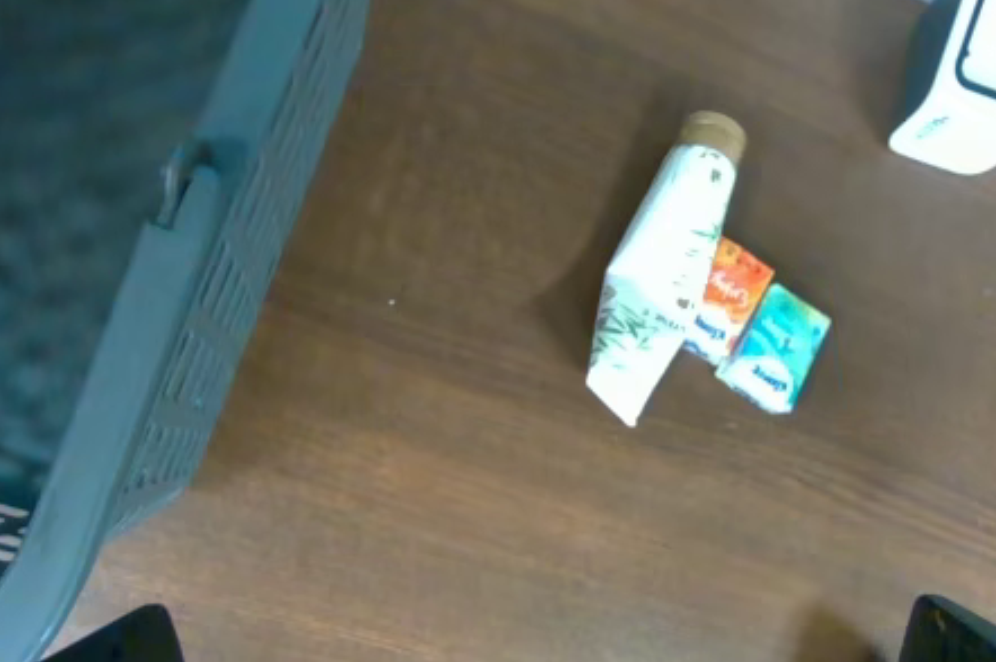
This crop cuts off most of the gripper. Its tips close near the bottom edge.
left or right of the jaws: the green packet at [767, 368]
Answer:
right
Give me the range from the camera to the green packet at [767, 368]. In cm, please. Round it. Say it as you would aloud.
Answer:
forty-nine centimetres
